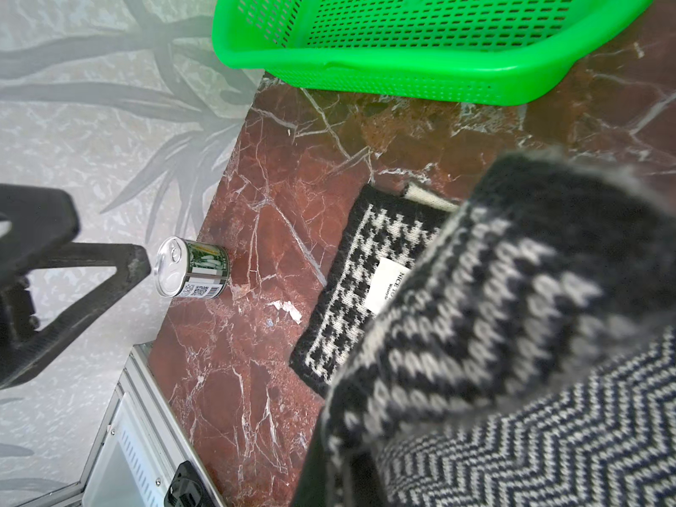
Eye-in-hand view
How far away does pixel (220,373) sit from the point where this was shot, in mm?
about 377 mm
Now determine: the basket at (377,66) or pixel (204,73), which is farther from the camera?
pixel (204,73)
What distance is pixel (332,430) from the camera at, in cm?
about 7.8 cm
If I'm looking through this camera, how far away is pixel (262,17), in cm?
about 34.5 cm
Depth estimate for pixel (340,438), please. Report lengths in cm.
about 7.5 cm
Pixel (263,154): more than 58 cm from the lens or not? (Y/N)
N
